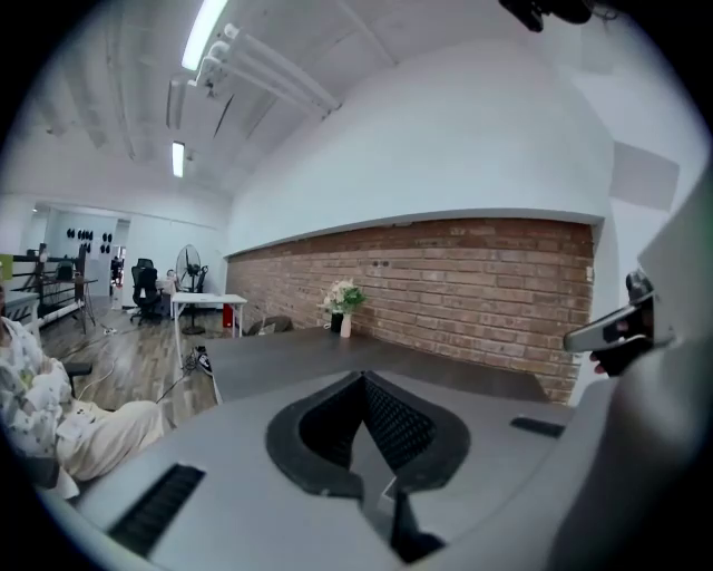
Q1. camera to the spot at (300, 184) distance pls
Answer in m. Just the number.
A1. 1.403

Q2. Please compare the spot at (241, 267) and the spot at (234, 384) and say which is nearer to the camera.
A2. spot at (234, 384)

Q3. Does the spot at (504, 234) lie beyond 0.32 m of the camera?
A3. yes

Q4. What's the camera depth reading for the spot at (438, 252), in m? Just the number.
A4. 0.801

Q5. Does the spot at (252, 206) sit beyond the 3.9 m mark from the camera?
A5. no

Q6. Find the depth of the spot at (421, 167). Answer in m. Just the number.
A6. 0.724

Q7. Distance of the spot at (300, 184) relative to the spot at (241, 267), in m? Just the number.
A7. 2.258

